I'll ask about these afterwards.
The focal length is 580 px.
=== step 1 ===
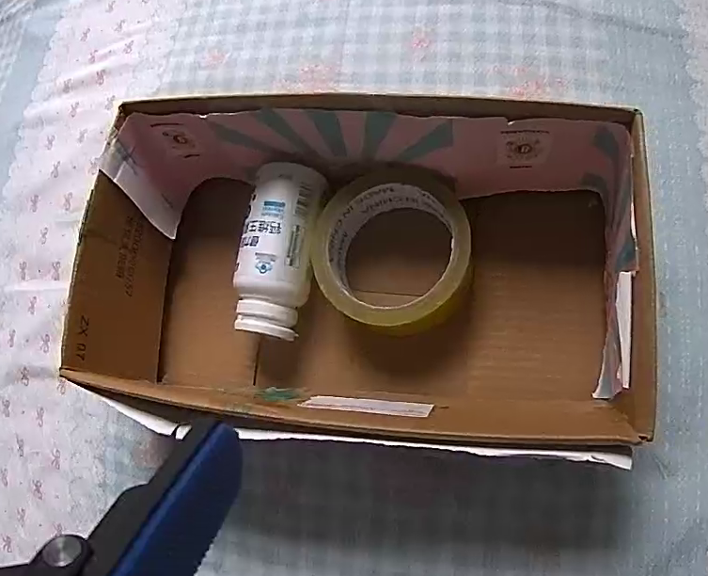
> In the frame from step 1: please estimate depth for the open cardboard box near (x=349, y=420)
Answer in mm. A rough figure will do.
262 millimeters
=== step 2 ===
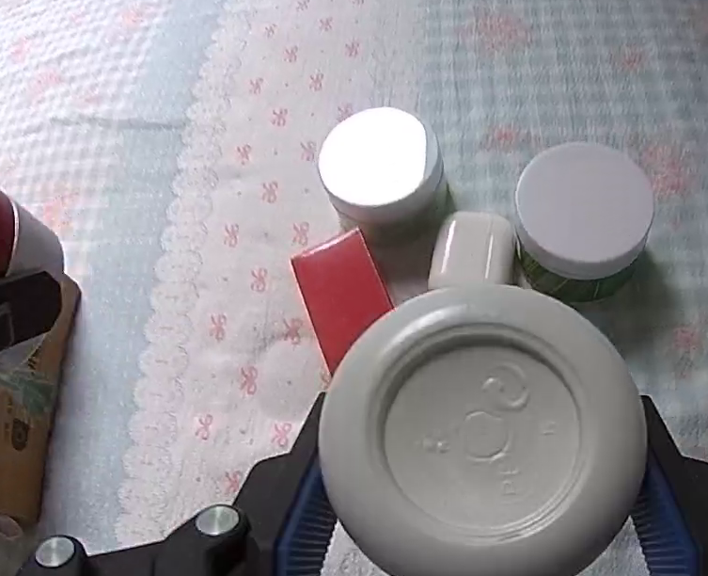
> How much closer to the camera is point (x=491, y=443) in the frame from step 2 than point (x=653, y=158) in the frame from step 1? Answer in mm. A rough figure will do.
257 millimeters
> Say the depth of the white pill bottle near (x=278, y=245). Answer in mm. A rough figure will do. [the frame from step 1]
347 millimeters
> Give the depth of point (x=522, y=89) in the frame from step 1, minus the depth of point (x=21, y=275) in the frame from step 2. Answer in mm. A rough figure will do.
233 millimeters
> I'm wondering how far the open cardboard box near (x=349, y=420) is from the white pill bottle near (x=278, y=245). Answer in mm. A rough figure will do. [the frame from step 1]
128 millimeters
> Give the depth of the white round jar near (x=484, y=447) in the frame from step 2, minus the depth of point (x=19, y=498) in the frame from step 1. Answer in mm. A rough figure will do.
-330 millimeters
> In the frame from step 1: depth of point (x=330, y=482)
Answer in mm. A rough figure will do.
353 millimeters
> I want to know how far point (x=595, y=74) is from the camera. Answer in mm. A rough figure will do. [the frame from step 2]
346 millimeters
